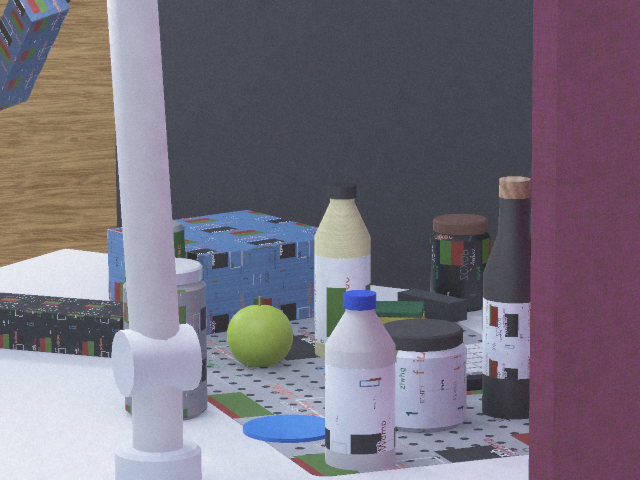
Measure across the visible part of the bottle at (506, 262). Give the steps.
Physical size ≈ 23.4 cm
Opposite edges: (505, 418), (507, 177)
Apparent size = √((507 − 505)² + (418 − 177)²) = 241 px
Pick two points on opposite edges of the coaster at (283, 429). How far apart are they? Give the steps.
Physical size ≈ 7.7 cm
Opposite edges: (243, 429), (324, 429)
Apparent size = 324 − 243 = 81 px
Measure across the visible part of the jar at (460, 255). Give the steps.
Physical size ≈ 9.5 cm
Opposite edges: (460, 214), (460, 297)
Apparent size = 297 − 214 = 83 px
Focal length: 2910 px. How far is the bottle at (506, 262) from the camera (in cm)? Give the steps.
Distance = focal length × physical size ÷ apparent size = 2910 × 23.4 ÷ 241 = 282.5 cm
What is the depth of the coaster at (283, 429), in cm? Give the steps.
Distance = focal length × physical size ÷ apparent size = 2910 × 7.7 ÷ 81 = 276.6 cm
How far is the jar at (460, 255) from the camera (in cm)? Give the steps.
Distance = focal length × physical size ÷ apparent size = 2910 × 9.5 ÷ 83 = 333.1 cm
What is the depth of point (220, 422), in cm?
281.4
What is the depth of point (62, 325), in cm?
309.0
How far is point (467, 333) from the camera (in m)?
3.183
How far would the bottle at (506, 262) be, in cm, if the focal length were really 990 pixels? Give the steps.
Distance = focal length × physical size ÷ apparent size = 990 × 23.4 ÷ 241 = 96.1 cm
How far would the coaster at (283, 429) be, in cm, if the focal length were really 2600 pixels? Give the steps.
Distance = focal length × physical size ÷ apparent size = 2600 × 7.7 ÷ 81 = 247.2 cm
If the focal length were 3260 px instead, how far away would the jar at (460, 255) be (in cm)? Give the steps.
Distance = focal length × physical size ÷ apparent size = 3260 × 9.5 ÷ 83 = 373.1 cm
